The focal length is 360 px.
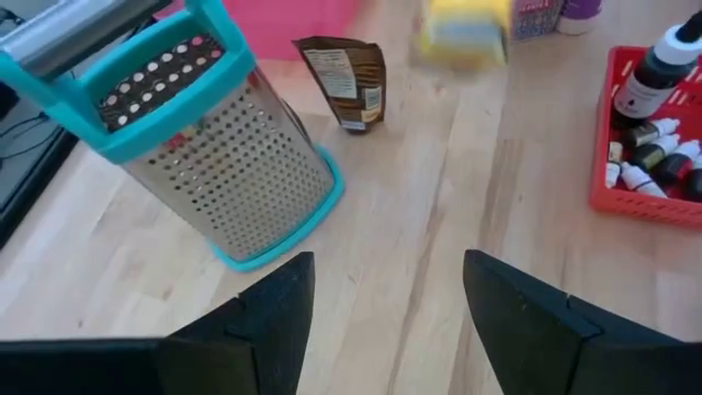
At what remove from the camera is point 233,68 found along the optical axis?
8.34 inches

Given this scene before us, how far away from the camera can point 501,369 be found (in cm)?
8.4

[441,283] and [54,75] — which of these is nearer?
[54,75]

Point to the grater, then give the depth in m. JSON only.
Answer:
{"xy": [214, 175], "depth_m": 0.253}

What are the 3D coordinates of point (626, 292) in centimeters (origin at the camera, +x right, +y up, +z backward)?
(21.9, -7.3, -28.2)

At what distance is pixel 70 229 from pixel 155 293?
0.518 feet

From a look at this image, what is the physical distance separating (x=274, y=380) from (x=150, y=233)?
0.390 m

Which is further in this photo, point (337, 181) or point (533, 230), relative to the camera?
point (337, 181)

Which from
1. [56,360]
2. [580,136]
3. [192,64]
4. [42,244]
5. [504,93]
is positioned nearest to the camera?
[56,360]

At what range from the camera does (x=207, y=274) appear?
36.1 centimetres

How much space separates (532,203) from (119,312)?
0.424m

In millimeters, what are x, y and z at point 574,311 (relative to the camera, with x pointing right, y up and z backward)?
(42, -21, -67)

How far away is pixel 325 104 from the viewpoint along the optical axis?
0.428m

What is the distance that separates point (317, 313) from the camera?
323 millimetres

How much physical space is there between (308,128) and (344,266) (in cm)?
17.2

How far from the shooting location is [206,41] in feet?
0.804

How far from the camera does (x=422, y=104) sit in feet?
1.311

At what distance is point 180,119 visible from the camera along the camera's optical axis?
208 mm
